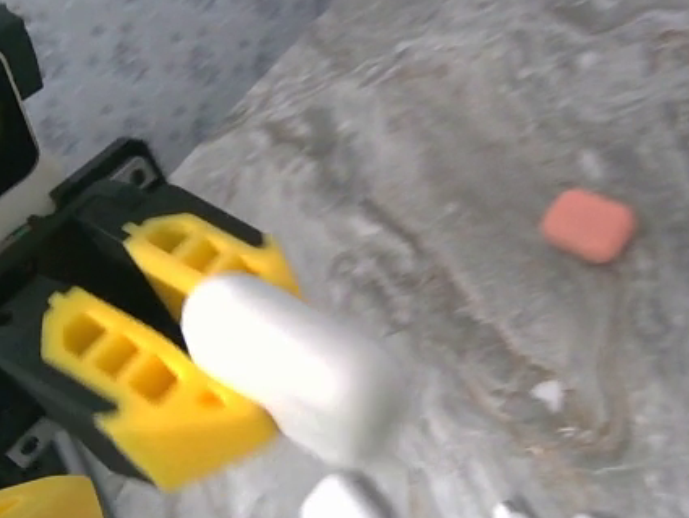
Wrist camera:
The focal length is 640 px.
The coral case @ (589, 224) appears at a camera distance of 412mm.
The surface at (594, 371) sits 381mm from the camera.
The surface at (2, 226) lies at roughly 189mm from the camera.
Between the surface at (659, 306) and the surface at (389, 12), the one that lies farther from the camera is the surface at (389, 12).
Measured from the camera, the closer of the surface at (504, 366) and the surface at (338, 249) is the surface at (504, 366).
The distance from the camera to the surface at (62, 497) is 89mm.
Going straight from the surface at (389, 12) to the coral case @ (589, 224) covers 395mm.
